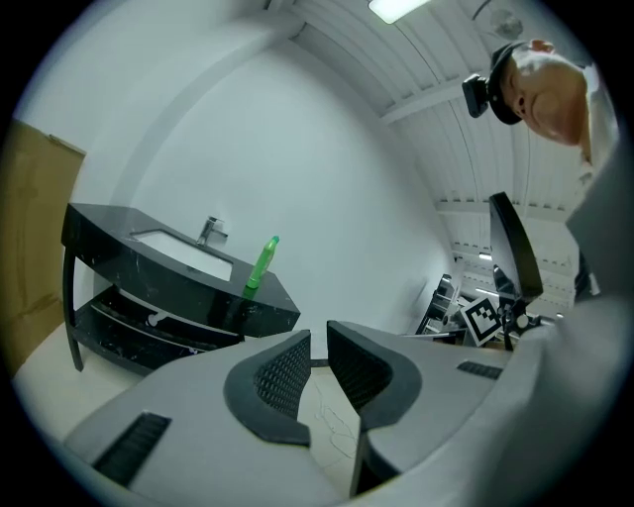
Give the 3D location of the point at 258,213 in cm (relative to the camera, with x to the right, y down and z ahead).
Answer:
(-37.0, -24.2, 87.4)

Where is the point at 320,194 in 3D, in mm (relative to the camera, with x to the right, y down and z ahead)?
(20, -422, 1048)

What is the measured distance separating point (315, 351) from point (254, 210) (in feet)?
4.579

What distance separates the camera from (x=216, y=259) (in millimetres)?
673

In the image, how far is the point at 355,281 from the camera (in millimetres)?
1399

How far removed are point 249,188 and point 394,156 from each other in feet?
4.987

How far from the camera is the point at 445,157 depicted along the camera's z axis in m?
1.328

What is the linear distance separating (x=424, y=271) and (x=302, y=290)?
2250 mm

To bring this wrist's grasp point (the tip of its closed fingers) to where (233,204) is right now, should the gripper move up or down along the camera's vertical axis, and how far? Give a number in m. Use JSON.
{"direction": "up", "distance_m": 0.337}

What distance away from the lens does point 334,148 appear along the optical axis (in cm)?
101.9

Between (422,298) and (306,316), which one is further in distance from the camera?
(422,298)

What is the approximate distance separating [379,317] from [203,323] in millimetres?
1939

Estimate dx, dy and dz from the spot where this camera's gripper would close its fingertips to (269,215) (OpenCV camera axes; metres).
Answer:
(-0.312, -0.289, 0.802)

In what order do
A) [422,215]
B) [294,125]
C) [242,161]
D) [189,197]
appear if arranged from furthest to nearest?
[422,215]
[294,125]
[242,161]
[189,197]

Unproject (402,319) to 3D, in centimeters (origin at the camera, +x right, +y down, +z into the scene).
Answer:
(142.8, 113.3, 219.4)

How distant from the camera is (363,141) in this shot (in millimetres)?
1131

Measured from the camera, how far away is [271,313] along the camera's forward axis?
19.89 inches

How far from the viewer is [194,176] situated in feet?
2.123

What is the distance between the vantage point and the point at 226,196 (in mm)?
763

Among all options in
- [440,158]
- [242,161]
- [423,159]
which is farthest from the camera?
[423,159]

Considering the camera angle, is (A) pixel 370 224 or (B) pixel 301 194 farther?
(A) pixel 370 224

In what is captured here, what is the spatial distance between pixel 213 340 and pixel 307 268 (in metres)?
0.779

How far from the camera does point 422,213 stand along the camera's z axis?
184.9 cm

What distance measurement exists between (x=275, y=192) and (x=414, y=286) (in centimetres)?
240.5

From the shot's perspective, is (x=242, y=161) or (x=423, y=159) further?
(x=423, y=159)

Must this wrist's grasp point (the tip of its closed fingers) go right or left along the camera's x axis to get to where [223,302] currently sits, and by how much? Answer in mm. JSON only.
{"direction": "left", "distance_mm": 308}

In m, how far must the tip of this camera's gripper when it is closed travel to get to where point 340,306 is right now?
1.359
